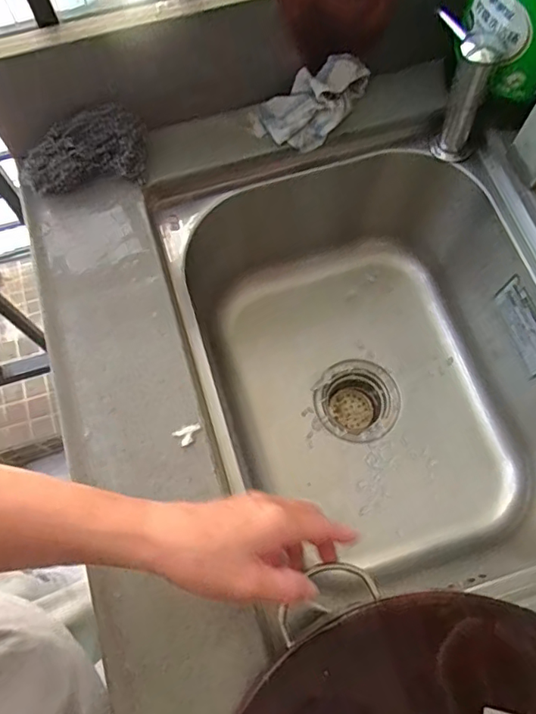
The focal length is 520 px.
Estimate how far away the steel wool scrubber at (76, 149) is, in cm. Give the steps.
Edges: (21, 164), (147, 146)
Physical size ~ 12.2 cm
Apparent size = sqrt((147 - 21)**2 + (164 - 146)**2) = 127 px
Depth = focal length * physical size / apparent size = 520 * 12.2 / 127 = 50.0 cm
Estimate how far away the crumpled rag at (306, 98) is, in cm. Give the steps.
Edges: (260, 138), (351, 55)
Physical size ~ 12.5 cm
Apparent size = sqrt((351 - 260)**2 + (138 - 55)**2) = 123 px
Depth = focal length * physical size / apparent size = 520 * 12.5 / 123 = 52.8 cm
